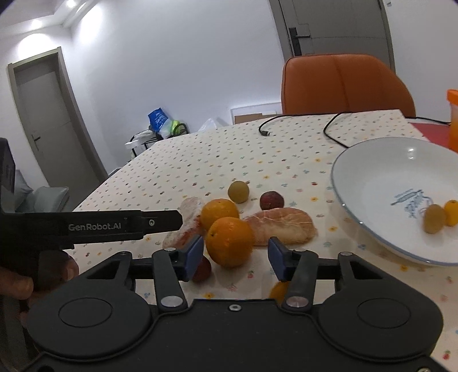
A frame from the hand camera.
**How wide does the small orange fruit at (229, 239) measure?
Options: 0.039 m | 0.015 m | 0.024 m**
0.039 m

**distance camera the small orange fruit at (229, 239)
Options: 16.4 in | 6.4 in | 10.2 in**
6.4 in

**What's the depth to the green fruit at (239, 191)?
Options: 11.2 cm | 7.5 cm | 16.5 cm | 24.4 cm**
24.4 cm

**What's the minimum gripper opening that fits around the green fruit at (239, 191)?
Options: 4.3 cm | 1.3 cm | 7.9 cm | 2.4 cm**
2.4 cm

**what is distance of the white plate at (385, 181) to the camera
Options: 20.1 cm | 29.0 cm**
20.1 cm

